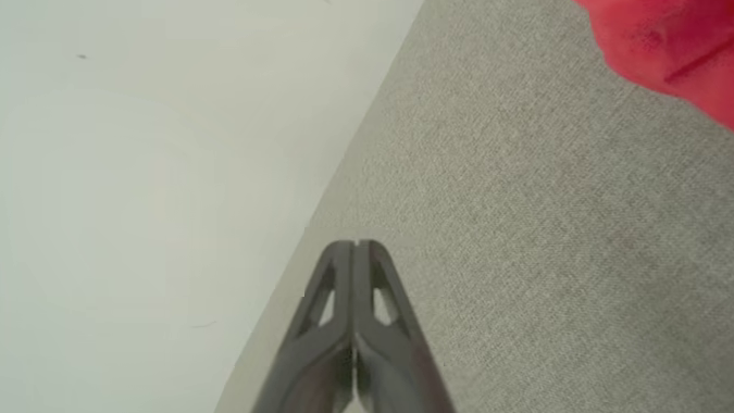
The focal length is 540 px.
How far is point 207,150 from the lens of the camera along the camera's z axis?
62.9 centimetres

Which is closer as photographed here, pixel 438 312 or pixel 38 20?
pixel 438 312

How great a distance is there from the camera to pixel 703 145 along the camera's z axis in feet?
0.48

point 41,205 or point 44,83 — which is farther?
point 41,205

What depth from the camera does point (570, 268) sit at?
0.583 ft

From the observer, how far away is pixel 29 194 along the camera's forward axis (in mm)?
642

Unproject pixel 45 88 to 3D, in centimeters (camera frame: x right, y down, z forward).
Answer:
(-34.0, -12.5, 56.4)

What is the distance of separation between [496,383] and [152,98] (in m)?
0.51

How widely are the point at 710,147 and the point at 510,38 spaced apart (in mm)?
126

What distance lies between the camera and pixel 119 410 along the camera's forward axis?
926 millimetres

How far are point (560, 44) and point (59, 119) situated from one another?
559mm

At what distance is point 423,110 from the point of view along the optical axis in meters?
0.33

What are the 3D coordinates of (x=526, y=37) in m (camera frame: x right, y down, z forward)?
(0.072, -0.075, 0.237)

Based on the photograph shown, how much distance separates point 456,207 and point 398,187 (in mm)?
76

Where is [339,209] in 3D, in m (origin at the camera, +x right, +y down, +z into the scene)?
(-0.021, 0.002, 0.432)

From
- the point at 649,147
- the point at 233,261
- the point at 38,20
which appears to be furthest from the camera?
the point at 233,261

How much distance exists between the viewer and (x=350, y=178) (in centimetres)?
43.0

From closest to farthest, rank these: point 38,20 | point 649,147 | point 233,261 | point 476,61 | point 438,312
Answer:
point 649,147, point 438,312, point 476,61, point 38,20, point 233,261

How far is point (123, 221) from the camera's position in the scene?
0.68m

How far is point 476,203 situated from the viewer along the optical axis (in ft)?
0.77

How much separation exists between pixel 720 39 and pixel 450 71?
0.699ft

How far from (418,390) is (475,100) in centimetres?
21.8
